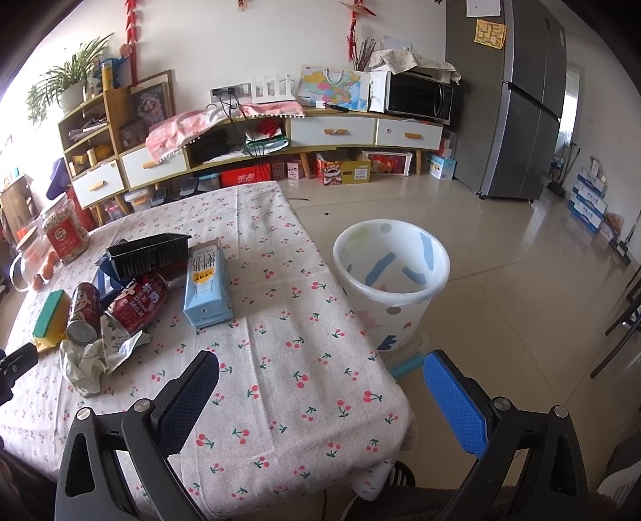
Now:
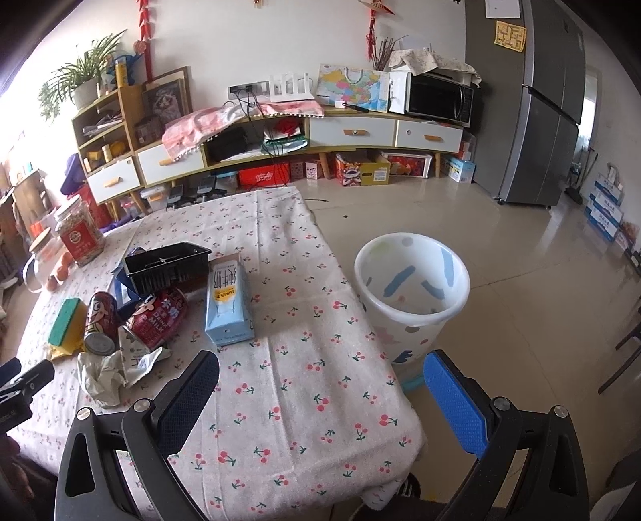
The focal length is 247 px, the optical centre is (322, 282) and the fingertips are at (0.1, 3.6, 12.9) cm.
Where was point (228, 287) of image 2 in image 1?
[207, 269]
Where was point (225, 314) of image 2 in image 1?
[203, 293]
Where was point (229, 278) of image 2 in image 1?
[208, 261]
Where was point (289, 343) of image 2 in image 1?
[268, 322]
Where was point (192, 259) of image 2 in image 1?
[172, 244]
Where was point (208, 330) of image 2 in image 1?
[186, 310]
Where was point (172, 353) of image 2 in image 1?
[152, 338]
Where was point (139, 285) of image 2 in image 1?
[121, 270]
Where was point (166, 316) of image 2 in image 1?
[146, 301]
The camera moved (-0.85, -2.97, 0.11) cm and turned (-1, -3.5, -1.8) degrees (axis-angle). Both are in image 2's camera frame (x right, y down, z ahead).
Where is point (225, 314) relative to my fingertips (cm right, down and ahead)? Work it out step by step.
Same point in image 1: (203, 293)
Lens distortion: small
Corrected for the turn = (203, 293) rotated by (1, 3.5, 1.8) degrees = (221, 285)
Disparity in y = 285 - 314 = -29 px
Pixels from centre = 285 - 282 = 3 px
Depth = (focal length × move down - pixels from centre × move ahead) / disparity = (247 × (-2.97) - 3 × 0.11) / (-29) = (-733.59 - 0.33) / (-29) = -733.92 / (-29) = 25.3 cm
Right of the camera ≈ -10.5 cm
Down from the camera ≈ 3.5 cm
From the fingertips = (right, down, depth) - fingertips = (-10.5, 3.5, 25.3) - (0.1, 3.6, 12.9) = (-10.6, -0.1, 12.4) cm
Between the fingers? no
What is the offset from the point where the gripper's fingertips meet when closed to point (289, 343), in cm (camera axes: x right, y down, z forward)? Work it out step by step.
Same point in image 1: (268, 322)
Lens distortion: small
Corrected for the turn = (268, 322) rotated by (1, 3.5, 1.8) degrees = (283, 316)
Disparity in y = 316 - 343 = -27 px
Pixels from centre = 316 - 282 = 34 px
Depth = (focal length × move down - pixels from centre × move ahead) / disparity = (247 × (-2.97) - 34 × 0.11) / (-27) = (-733.59 - 3.74) / (-27) = -737.33 / (-27) = 27.3 cm
Right of the camera ≈ -3.7 cm
Down from the camera ≈ 6.9 cm
From the fingertips = (right, down, depth) - fingertips = (-3.7, 6.9, 27.3) - (0.1, 3.6, 12.9) = (-3.8, 3.3, 14.4) cm
Between the fingers? no
